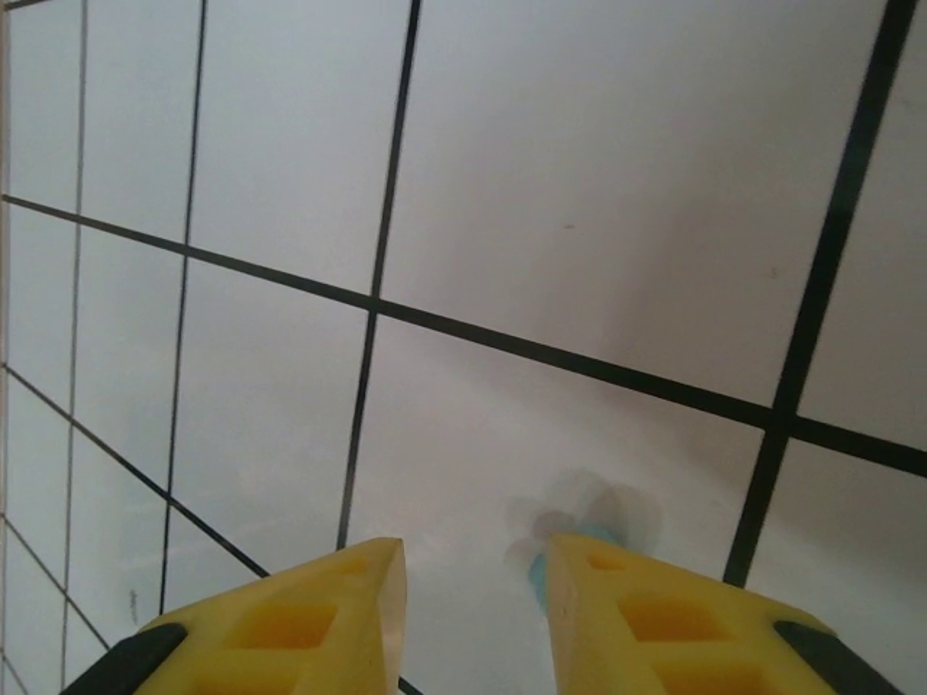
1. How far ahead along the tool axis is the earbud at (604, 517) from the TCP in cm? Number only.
2.3
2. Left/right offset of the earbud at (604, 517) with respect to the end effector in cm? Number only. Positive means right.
2.7
